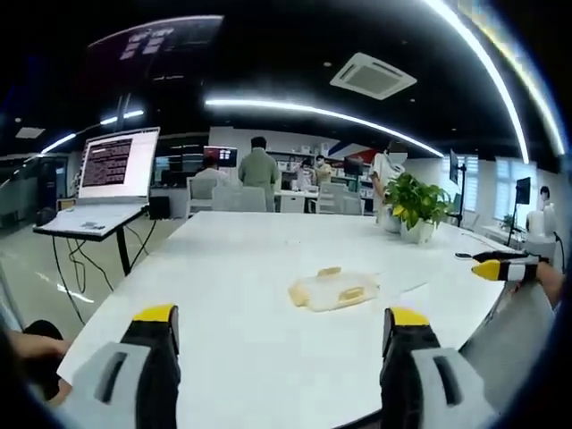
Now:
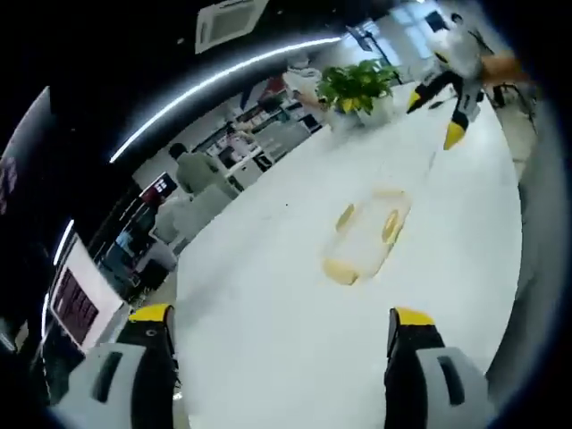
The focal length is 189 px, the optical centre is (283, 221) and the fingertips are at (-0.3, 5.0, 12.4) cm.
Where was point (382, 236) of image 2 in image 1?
[340, 295]
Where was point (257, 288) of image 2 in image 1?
[237, 269]
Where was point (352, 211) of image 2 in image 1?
[337, 272]
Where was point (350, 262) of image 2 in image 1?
[309, 296]
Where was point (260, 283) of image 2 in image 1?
[241, 268]
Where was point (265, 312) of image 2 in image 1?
[230, 284]
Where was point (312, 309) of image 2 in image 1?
[262, 302]
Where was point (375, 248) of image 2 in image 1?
[332, 299]
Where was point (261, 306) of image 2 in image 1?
[230, 279]
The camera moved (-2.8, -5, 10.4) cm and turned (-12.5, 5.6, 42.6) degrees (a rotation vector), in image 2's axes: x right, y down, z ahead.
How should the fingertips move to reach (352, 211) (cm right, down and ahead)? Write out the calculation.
Match in image 1: (337, 272)
Lens distortion: small
With the camera's turn undone = (337, 272) rotated by (12.5, -5.6, -42.6) degrees = (323, 191)
Disparity in x = 323 − 352 = -29 px
Pixels from centre = 323 − 283 = 40 px
Depth = (focal length × move right − pixels from centre × move ahead) / disparity = (189 × (-2.8) − 40 × 10.4) / (-29) = (-529.2 − 416) / (-29) = -945.2 / (-29) = 32.6 cm
Right of the camera ≈ 12.6 cm
Down from the camera ≈ -1.9 cm
From the fingertips = (right, down, depth) − fingertips = (12.6, -1.9, 32.6) − (-0.3, 5.0, 12.4) = (12.9, -6.9, 20.2) cm
Would the fingertips close on that exact spot? no
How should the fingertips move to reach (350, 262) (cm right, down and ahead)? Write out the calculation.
Match in image 1: (309, 296)
Lens distortion: small
With the camera's turn undone = (309, 296) rotated by (12.5, -5.6, -42.6) degrees = (318, 226)
Disparity in y = 226 − 262 = -36 px
Pixels from centre = 226 − 221 = 5 px
Depth = (focal length × move down − pixels from centre × move ahead) / disparity = (189 × (-5) − 5 × 10.4) / (-36) = (-945 − 52) / (-36) = -997 / (-36) = 27.7 cm
Right of the camera ≈ 10.6 cm
Down from the camera ≈ 6.4 cm
From the fingertips = (right, down, depth) − fingertips = (10.6, 6.4, 27.7) − (-0.3, 5.0, 12.4) = (10.9, 1.4, 15.3) cm
Would the fingertips close on that exact spot? no
